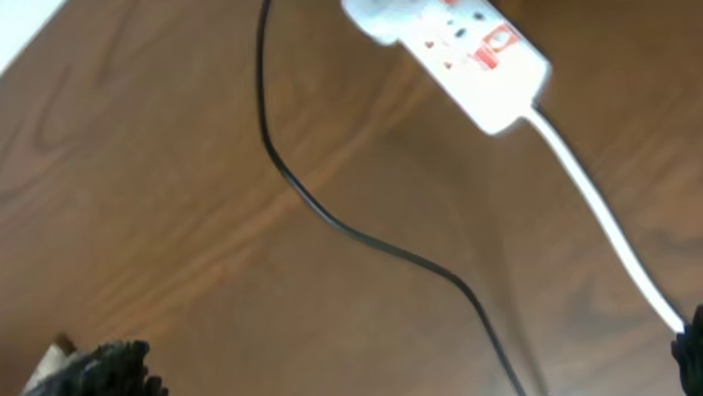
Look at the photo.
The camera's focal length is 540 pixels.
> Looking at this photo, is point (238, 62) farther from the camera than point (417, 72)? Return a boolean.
true
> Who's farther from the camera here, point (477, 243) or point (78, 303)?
Point (78, 303) is deeper.
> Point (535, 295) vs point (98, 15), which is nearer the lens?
Point (535, 295) sits closer.
